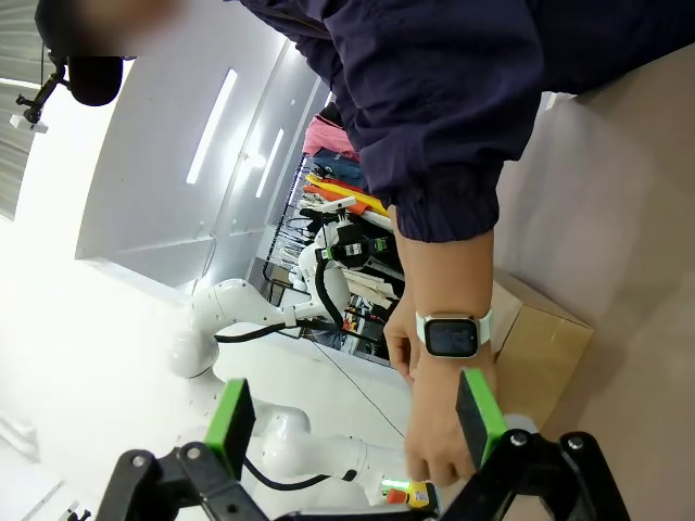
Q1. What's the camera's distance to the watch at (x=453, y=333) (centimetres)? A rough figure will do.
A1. The camera is 29 centimetres from the watch at (x=453, y=333).

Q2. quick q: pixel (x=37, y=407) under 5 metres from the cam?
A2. yes

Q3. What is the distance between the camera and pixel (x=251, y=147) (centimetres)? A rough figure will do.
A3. Around 437 centimetres.

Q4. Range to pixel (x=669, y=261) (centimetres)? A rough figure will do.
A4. That's 23 centimetres.

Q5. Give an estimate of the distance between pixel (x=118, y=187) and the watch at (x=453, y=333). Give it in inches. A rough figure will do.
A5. Looks like 97 inches.

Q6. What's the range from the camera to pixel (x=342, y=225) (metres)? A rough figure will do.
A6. Its depth is about 0.82 metres.

